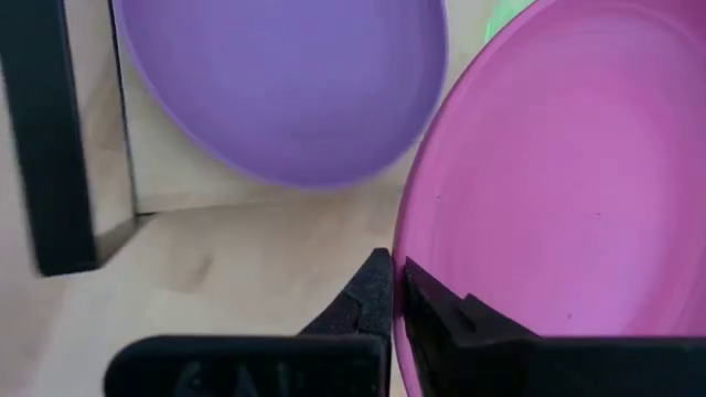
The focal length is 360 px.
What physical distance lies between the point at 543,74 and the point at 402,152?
143mm

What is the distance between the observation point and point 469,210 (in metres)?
0.12

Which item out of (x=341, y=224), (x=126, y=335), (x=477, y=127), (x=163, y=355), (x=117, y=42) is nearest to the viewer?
(x=163, y=355)

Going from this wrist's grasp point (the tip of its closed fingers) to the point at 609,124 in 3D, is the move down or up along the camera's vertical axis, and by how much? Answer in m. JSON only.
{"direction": "up", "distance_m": 0.048}

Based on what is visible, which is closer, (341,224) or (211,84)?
(211,84)

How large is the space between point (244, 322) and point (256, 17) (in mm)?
210

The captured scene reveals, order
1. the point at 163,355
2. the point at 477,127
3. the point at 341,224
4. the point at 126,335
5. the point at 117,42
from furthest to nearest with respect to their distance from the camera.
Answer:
the point at 341,224 → the point at 126,335 → the point at 117,42 → the point at 477,127 → the point at 163,355

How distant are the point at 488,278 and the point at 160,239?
0.21 m

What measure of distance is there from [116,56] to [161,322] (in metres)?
0.17

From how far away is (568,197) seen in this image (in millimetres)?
138

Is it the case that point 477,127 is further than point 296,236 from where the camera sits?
No

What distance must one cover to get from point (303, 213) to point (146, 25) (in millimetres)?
157

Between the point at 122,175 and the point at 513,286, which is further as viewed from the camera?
the point at 122,175

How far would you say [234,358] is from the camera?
1.43 inches

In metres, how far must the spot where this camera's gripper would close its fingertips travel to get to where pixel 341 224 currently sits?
0.19

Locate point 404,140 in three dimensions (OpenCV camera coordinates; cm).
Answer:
(3.7, -4.3, 26.1)

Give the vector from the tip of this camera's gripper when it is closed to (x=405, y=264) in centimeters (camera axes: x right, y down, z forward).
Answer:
(0.3, -0.2, -1.5)

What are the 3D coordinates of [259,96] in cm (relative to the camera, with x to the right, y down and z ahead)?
(-5.8, -6.4, 22.0)

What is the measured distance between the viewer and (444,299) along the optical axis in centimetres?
7.2

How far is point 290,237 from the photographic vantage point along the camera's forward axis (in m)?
0.28

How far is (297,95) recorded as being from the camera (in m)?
0.23

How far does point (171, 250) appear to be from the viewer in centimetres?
24.1

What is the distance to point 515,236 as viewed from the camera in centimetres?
13.2

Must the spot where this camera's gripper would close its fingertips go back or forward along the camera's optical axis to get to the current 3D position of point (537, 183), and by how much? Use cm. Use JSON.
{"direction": "forward", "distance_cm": 2.3}

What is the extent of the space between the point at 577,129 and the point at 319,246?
205 mm

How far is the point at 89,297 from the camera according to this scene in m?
0.22

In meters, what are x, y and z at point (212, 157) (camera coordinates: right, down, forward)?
(-0.083, -0.025, 0.209)
